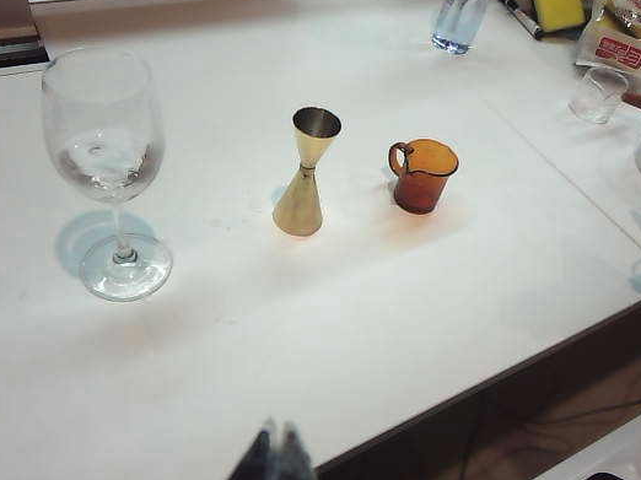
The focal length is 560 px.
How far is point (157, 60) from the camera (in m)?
0.716
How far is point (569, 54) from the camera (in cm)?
91.8
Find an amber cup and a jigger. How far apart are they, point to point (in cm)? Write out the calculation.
Amber cup: at (425, 171), depth ≈ 56.9 cm
Jigger: at (297, 215), depth ≈ 55.2 cm
Offset across the image ≈ 13.7 cm
Depth offset = 56.9 − 55.2 = 1.7 cm
Straight-line distance = √(offset across the image² + depth offset²) = √(13.7² + 1.7²) = 13.8 cm
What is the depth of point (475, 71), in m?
0.834
